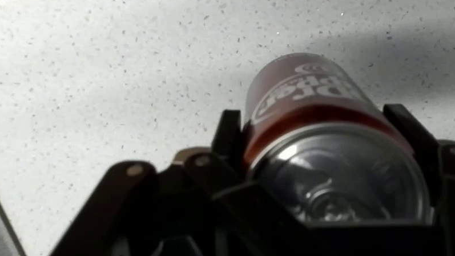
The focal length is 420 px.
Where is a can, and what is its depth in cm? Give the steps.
Position in the image: (328, 155)
Opposite edges: (246, 137), (403, 137)
Size in pixels = 403 − 246 = 157 px
Actual size ≈ 4.6 cm
Distance = focal length × actual size / size in pixels = 420 × 4.6 / 157 = 12.3 cm
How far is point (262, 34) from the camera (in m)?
0.303
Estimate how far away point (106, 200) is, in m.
0.104
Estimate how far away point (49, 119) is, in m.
0.340
